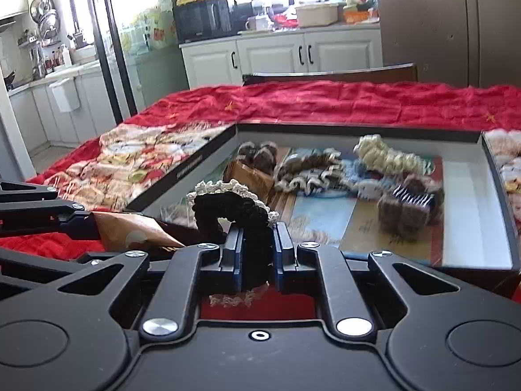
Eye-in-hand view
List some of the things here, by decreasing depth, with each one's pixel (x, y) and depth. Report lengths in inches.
- white cabinet: [41, 96], 117.6 in
- white cabinet: [23, 103], 116.8 in
- white cabinet: [64, 120], 114.6 in
- white cabinet: [81, 118], 107.8 in
- beige plastic container: [64, 92], 100.6 in
- white cabinet: [93, 84], 97.1 in
- white cabinet: [217, 63], 83.0 in
- white cabinet: [275, 53], 75.3 in
- beige plastic container: [323, 13], 70.8 in
- white cabinet: [351, 49], 67.3 in
- wooden chair: [407, 72], 27.1 in

